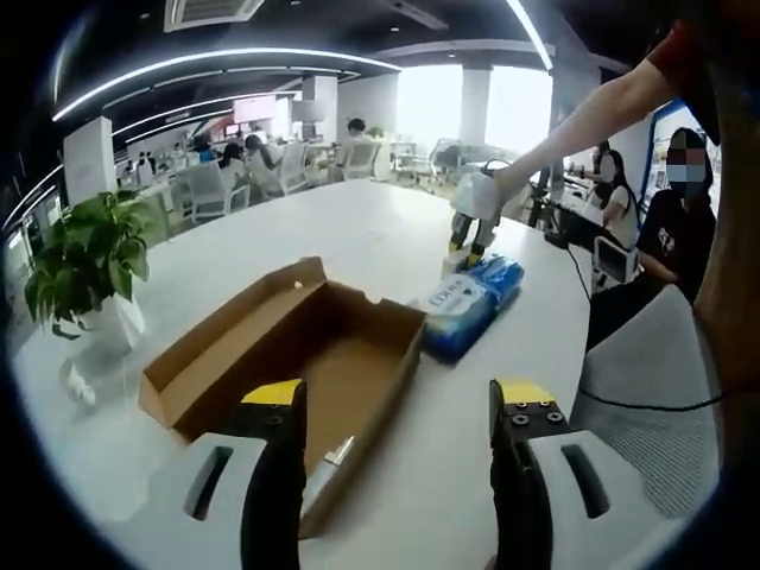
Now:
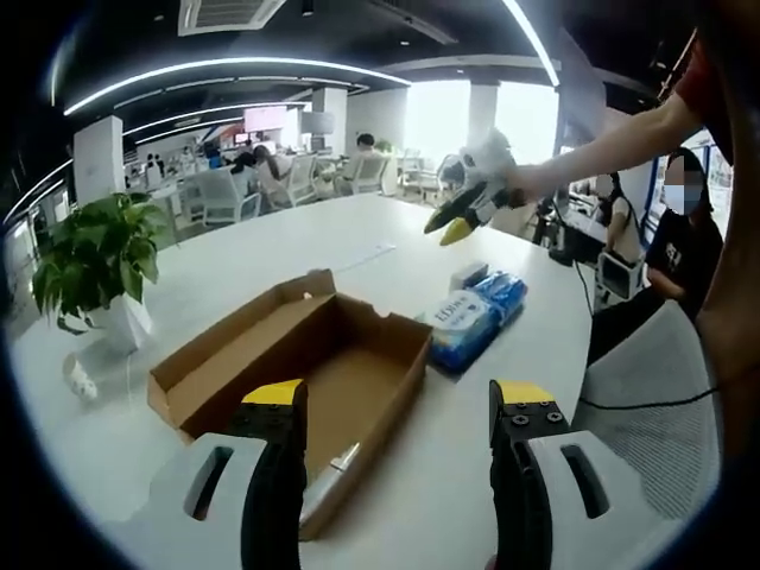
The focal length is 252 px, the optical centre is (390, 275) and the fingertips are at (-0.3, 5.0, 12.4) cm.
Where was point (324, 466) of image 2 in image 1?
[319, 460]
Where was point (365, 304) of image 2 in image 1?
[356, 291]
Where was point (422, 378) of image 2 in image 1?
[416, 365]
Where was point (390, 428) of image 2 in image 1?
[384, 418]
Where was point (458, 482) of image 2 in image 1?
[454, 474]
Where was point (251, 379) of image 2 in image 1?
[242, 372]
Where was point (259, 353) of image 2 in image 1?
[250, 345]
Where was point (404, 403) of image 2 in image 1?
[398, 392]
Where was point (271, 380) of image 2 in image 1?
[268, 378]
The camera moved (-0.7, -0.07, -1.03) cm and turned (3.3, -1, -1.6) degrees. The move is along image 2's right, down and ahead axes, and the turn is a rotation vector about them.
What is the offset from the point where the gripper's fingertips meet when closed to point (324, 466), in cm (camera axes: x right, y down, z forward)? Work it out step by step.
Match in image 1: (319, 460)
Lens distortion: too large to triangulate
Depth by eye ≈ 21.2 cm
Right of the camera ≈ -7.3 cm
Down from the camera ≈ 21.2 cm
Offset = (right, down, depth) - fingertips = (-7.3, 21.2, 21.2) - (-0.3, 5.0, 12.4) = (-7.0, 16.2, 8.8) cm
Between the fingers? no
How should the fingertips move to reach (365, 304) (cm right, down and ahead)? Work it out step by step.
Match in image 1: (356, 291)
Lens distortion: small
With the camera's turn undone = (356, 291) rotated by (-3.3, 1, 1.6) degrees = (360, 305)
Disparity in x = 360 - 365 = -5 px, too small to triangulate
Depth by eye ≈ 34.3 cm
Right of the camera = (x - centre x) × depth / focal length = (365 - 390) × 34.3 / 252 = -3.4 cm
Down from the camera = (y - centre y) × depth / focal length = (304 - 275) × 34.3 / 252 = 3.9 cm
Offset = (right, down, depth) - fingertips = (-3.4, 3.9, 34.3) - (-0.3, 5.0, 12.4) = (-3.1, -1.1, 21.9) cm
Between the fingers? no
